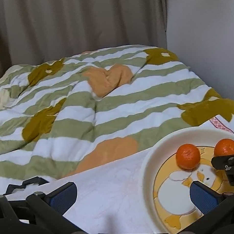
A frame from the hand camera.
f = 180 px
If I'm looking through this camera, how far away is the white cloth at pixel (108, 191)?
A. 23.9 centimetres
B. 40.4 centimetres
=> A. 23.9 centimetres
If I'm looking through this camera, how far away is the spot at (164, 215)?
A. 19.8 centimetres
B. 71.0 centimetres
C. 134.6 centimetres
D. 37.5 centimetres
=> A. 19.8 centimetres
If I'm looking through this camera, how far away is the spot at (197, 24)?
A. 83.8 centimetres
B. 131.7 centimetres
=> A. 83.8 centimetres
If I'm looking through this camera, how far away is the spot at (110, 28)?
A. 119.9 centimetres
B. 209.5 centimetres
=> A. 119.9 centimetres
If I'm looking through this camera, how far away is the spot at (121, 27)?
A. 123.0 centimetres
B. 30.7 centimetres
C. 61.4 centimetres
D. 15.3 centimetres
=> A. 123.0 centimetres
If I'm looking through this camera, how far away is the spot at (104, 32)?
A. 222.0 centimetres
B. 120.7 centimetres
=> B. 120.7 centimetres
